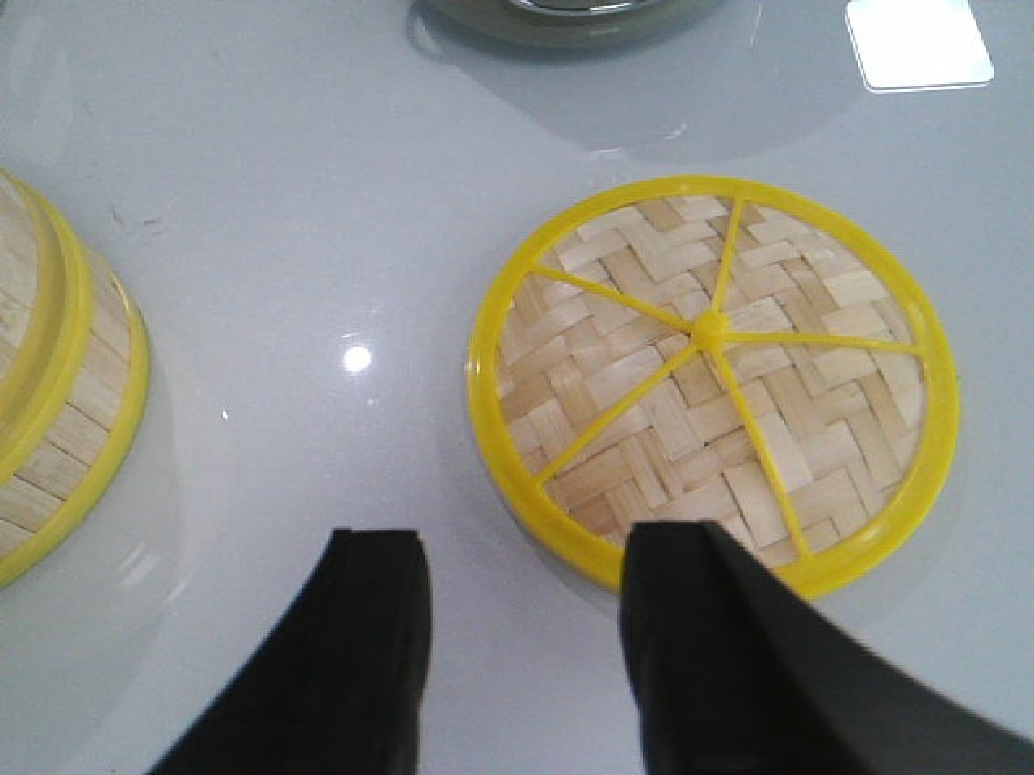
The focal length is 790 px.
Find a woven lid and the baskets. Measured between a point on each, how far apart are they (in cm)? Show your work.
Woven lid: at (713, 372), depth ≈ 34.7 cm
Baskets: at (57, 406), depth ≈ 34.5 cm
Difference across the image ≈ 28.3 cm
Depth difference = 34.7 - 34.5 = 0.2 cm
Total distance = √(difference across the image² + depth difference²) = √(28.3² + 0.2²) = 28.3 cm
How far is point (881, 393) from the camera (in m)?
0.350
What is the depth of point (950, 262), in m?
0.411
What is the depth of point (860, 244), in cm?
39.3
